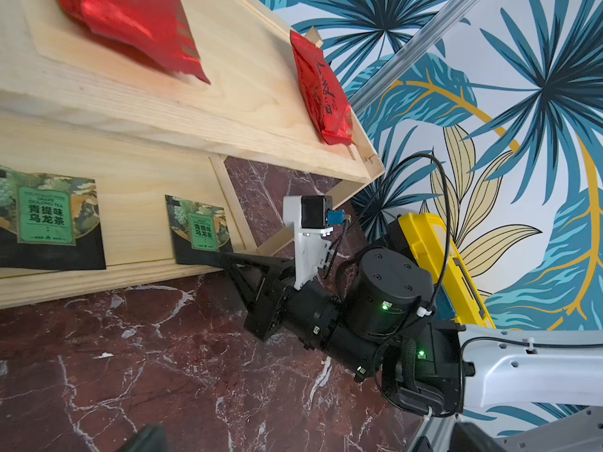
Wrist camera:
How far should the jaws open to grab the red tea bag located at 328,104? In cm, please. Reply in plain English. roughly 3.5 centimeters
